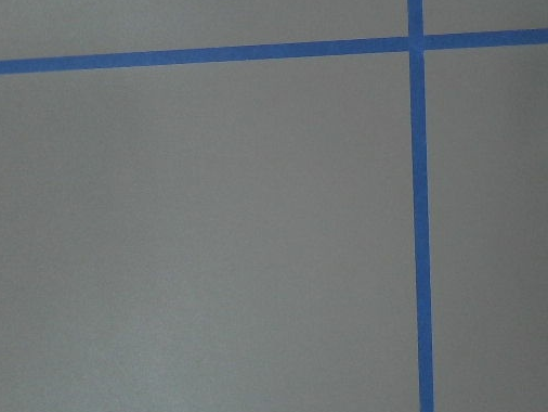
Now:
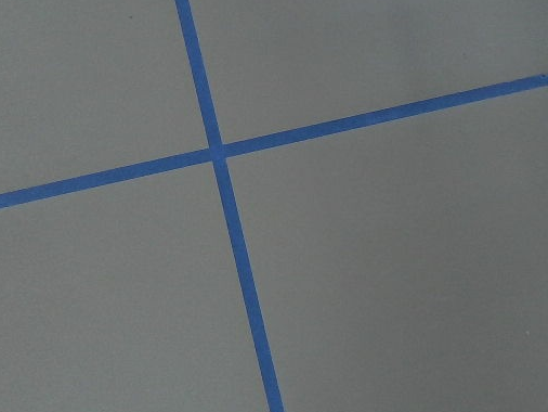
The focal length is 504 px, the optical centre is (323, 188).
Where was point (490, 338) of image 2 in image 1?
out of view
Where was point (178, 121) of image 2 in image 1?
[381, 2]
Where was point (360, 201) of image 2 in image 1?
out of view
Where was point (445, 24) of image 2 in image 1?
out of view
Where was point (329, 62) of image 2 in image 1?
out of view
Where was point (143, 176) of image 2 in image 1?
[335, 54]
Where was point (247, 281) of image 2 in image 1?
[420, 185]
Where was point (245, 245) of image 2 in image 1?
[425, 147]
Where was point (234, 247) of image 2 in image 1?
[414, 147]
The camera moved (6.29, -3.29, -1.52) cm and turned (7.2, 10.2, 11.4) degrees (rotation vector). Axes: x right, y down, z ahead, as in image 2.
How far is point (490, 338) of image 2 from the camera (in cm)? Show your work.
Match in image 1: out of view, so can't triangulate
Estimated depth ≈ 38.6 cm
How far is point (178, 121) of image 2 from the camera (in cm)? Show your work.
Match in image 1: (381, 2)
Lens distortion: small
Corrected for the turn = (381, 2) rotated by (-7.2, -10.2, -11.4) degrees = (261, 72)
Disparity in x = 261 − 178 = 83 px
Pixels from centre = 261 − 323 = -62 px
Depth = (focal length × move right − pixels from centre × move ahead) ÷ disparity = (504 × 6.29 − (-62) × (-1.52)) ÷ 83 = (3170.16 − 94.24) ÷ 83 = 3075.92 ÷ 83 = 37.1 cm
